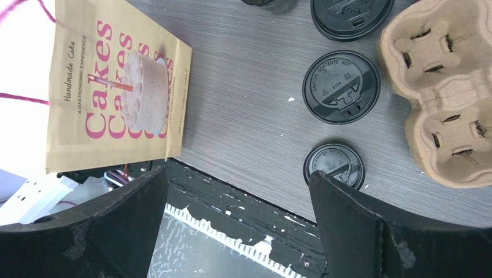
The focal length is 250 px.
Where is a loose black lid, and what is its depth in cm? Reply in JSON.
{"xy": [334, 165], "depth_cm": 40.0}
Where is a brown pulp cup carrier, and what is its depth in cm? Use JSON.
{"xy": [441, 87], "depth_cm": 27.5}
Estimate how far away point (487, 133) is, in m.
0.294
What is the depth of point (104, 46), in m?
0.276
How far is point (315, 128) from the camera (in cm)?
41.6
